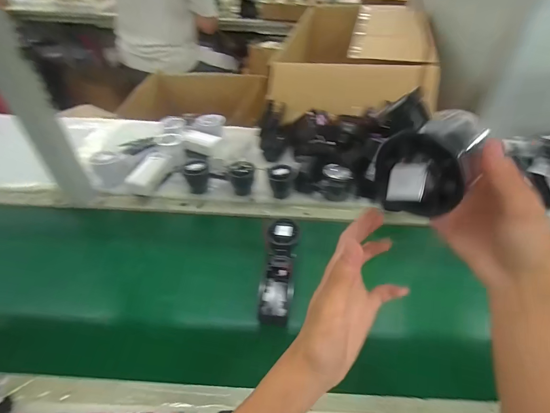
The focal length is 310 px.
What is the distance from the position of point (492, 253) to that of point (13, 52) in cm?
60.3

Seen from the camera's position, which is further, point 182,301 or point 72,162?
point 72,162

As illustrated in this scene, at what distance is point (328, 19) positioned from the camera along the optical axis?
1.118 m

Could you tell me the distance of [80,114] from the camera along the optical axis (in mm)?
1140

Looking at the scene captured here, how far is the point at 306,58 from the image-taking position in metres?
1.100

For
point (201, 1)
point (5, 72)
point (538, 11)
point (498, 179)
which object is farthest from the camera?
point (201, 1)

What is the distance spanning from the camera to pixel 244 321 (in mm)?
518

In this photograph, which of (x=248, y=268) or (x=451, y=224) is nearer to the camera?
(x=451, y=224)

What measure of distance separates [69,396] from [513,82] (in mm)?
1027

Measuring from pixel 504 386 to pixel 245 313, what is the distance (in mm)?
374

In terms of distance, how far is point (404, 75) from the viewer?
0.722 meters

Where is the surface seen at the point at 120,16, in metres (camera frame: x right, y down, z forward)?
(-0.745, -0.911, 1.556)

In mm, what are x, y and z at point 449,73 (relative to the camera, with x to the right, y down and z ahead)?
(521, -393, 915)

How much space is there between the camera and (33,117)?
1.586 ft

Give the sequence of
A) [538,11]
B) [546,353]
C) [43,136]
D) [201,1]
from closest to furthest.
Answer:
[546,353] < [43,136] < [538,11] < [201,1]

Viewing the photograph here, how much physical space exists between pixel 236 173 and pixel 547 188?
629 mm

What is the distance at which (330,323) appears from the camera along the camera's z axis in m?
0.212

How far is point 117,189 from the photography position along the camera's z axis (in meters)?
0.605

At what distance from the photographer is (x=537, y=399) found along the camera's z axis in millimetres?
213

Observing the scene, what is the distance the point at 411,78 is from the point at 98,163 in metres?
0.694

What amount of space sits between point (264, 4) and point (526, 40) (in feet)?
4.843

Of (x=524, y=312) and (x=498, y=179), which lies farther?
(x=524, y=312)

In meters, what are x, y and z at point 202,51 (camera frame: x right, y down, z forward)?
(-0.381, -0.813, 1.677)
